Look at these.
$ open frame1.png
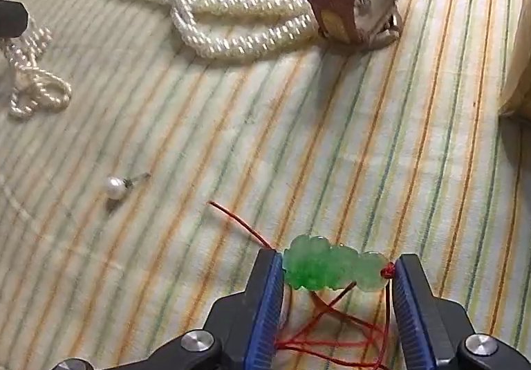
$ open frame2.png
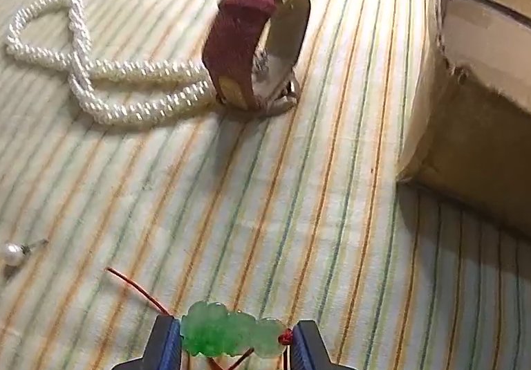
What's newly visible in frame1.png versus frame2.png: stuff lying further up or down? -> Down
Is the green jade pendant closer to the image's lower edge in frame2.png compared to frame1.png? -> Yes
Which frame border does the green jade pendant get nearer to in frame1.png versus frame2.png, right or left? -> Right
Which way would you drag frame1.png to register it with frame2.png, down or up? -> Down
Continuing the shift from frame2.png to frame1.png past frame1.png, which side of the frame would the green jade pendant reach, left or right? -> Right
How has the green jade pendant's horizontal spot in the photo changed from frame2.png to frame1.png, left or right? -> Right
